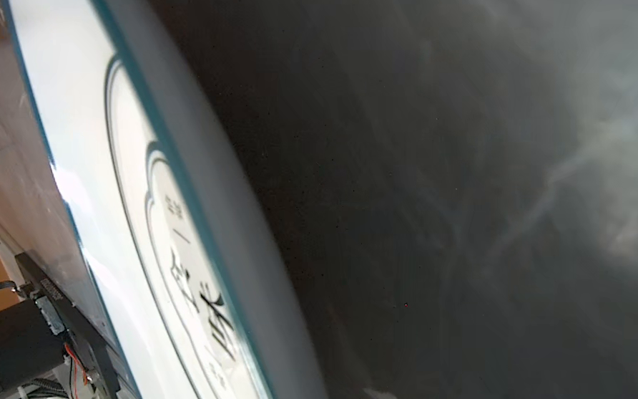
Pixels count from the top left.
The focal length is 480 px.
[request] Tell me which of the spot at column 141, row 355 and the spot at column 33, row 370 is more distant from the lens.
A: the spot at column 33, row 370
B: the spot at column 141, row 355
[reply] A: the spot at column 33, row 370
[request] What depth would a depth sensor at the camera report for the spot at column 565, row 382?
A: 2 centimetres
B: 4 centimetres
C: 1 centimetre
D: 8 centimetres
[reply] D: 8 centimetres
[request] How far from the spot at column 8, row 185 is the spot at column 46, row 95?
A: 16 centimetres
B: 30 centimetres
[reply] B: 30 centimetres
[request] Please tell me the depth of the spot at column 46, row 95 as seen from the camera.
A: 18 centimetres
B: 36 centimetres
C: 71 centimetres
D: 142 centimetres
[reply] A: 18 centimetres
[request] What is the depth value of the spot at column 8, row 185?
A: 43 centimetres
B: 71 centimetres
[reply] A: 43 centimetres
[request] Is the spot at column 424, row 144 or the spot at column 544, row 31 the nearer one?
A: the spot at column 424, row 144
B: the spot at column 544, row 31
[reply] B: the spot at column 544, row 31
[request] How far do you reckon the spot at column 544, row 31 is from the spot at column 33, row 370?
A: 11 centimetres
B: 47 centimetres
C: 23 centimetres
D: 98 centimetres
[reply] B: 47 centimetres
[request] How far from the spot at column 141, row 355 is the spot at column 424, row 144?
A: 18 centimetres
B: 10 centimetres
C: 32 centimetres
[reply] A: 18 centimetres
